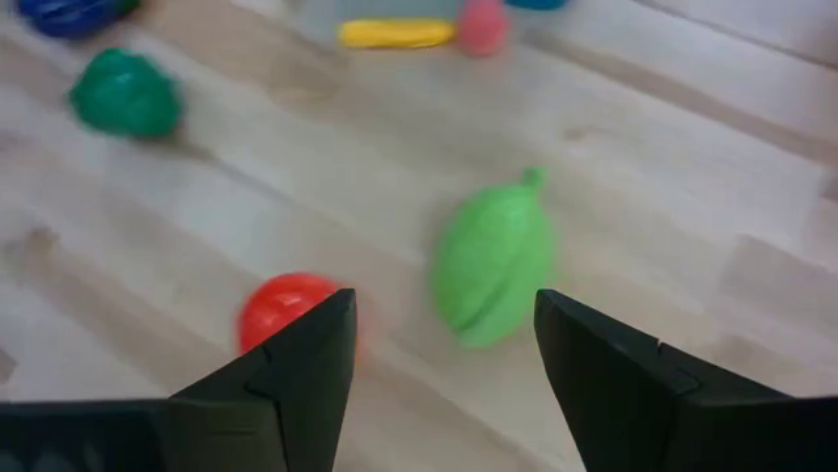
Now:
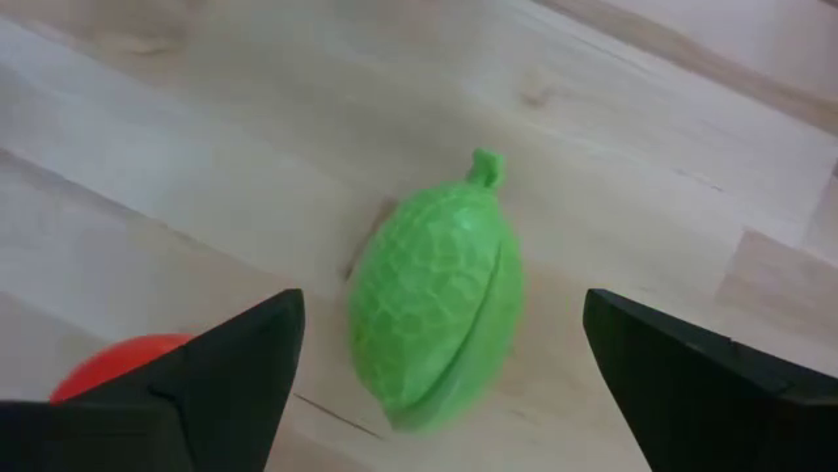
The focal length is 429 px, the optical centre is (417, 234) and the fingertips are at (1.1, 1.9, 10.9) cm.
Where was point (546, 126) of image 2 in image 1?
[582, 154]
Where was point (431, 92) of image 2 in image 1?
[497, 129]
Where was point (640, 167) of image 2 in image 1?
[655, 185]
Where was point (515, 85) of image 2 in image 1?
[560, 126]
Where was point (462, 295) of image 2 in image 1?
[498, 262]
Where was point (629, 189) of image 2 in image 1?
[645, 201]
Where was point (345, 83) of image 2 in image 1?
[437, 121]
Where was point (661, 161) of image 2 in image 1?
[672, 181]
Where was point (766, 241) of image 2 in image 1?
[763, 245]
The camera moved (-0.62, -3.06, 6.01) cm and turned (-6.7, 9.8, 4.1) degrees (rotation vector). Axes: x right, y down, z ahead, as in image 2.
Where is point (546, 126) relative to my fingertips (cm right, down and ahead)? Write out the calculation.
In image 1: (582, 154)
Lens distortion: small
Without the rotation = (582, 154) rotated by (6.7, -9.8, -4.1) degrees = (498, 97)
Disparity in x = 498 - 546 = -48 px
Pixels from centre = 498 - 417 = 81 px
Depth = (focal length × move right - pixels from centre × move ahead) / disparity = (429 × (-0.62) - 81 × 6.01) / (-48) = (-265.98 - 486.81) / (-48) = -752.79 / (-48) = 15.7 cm
Right of the camera = (x - centre x) × depth / focal length = (546 - 417) × 15.7 / 429 = 4.7 cm
Down from the camera = (y - centre y) × depth / focal length = (126 - 234) × 15.7 / 429 = -4.0 cm
From the fingertips = (right, down, depth) - fingertips = (4.7, -4.0, 15.7) - (1.1, 1.9, 10.9) = (3.6, -5.9, 4.8) cm
Between the fingers? no
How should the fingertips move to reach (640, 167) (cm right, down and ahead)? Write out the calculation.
In image 1: (655, 185)
Lens distortion: small
Without the rotation = (655, 185) rotated by (6.7, -9.8, -4.1) degrees = (565, 125)
Disparity in x = 565 - 640 = -75 px
Pixels from centre = 565 - 417 = 148 px
Depth = (focal length × move right - pixels from centre × move ahead) / disparity = (429 × (-0.62) - 148 × 6.01) / (-75) = (-265.98 - 889.48) / (-75) = -1155.46 / (-75) = 15.4 cm
Right of the camera ≈ 8.1 cm
Down from the camera ≈ -2.5 cm
From the fingertips = (right, down, depth) - fingertips = (8.1, -2.5, 15.4) - (1.1, 1.9, 10.9) = (7.0, -4.4, 4.5) cm
Between the fingers? no
